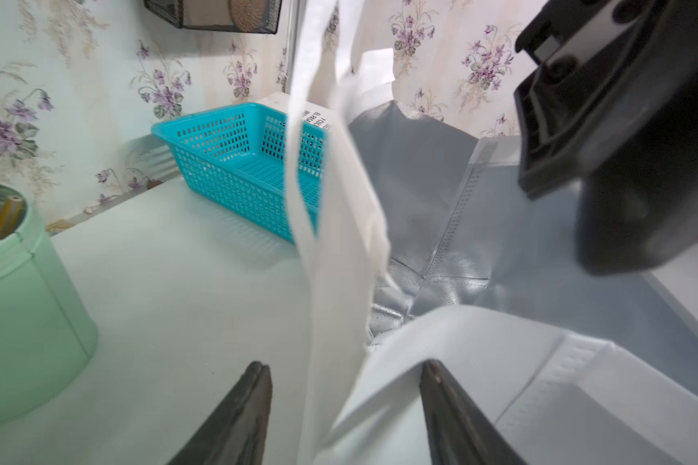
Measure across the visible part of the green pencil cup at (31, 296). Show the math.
Physical size: about 16.8 cm
Opposite edges: (31, 203), (31, 409)
Apparent size = 409 - 203 = 206 px
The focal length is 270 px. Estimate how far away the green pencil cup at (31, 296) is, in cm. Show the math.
Depth = focal length * physical size / apparent size = 270 * 16.8 / 206 = 22.0 cm
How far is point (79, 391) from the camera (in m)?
0.249
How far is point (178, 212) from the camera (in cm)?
44.8
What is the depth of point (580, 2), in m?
0.102
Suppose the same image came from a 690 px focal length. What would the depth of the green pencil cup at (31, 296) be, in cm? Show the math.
Depth = focal length * physical size / apparent size = 690 * 16.8 / 206 = 56.3 cm
